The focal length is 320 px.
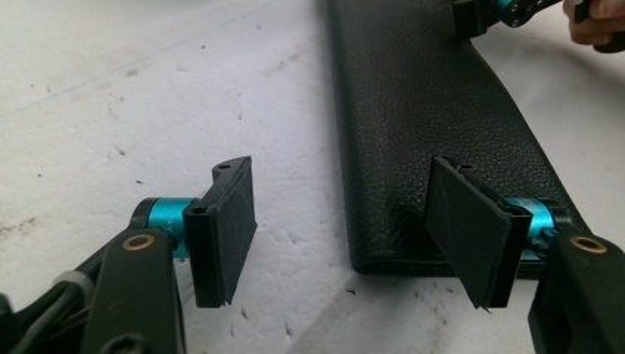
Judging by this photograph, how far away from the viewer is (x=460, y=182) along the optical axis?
0.260 feet

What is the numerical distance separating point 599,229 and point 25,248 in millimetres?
225

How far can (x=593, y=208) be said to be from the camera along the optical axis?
6.16 inches

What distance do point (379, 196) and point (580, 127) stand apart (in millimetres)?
174

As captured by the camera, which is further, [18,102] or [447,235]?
[18,102]

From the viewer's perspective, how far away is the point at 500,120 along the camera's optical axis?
5.91 inches

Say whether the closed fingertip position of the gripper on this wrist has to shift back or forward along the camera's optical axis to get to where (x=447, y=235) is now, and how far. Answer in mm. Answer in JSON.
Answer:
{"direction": "back", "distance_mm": 29}

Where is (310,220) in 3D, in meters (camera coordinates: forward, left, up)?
(0.117, 0.001, -0.016)

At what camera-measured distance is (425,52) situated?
166mm

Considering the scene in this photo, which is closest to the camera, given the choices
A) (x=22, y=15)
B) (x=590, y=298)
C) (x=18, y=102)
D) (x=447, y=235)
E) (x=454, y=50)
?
(x=590, y=298)

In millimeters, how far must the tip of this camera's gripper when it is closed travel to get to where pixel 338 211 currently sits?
10

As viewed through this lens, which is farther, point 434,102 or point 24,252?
point 434,102

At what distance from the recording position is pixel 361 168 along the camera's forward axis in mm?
103

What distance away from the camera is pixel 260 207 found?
0.379 ft

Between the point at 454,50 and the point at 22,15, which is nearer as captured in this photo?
the point at 22,15

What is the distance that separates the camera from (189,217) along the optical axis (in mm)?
65

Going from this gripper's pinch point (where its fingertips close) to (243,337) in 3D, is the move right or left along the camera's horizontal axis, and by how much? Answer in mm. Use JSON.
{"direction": "left", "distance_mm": 29}

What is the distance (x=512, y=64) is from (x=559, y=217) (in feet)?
0.584

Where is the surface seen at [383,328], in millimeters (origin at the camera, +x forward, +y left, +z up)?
(103, -23, -49)

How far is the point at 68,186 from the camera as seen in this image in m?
0.103

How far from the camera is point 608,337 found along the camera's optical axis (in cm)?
4.7

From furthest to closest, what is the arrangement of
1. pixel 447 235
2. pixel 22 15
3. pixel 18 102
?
pixel 22 15
pixel 18 102
pixel 447 235

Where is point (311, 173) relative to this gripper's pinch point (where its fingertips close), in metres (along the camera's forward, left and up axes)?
(0.015, 0.010, 0.009)

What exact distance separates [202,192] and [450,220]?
81 millimetres

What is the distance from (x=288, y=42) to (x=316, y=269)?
121 mm

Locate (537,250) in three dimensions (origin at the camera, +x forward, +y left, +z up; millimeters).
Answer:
(74, -52, -17)

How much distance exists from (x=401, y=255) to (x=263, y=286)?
0.044 m
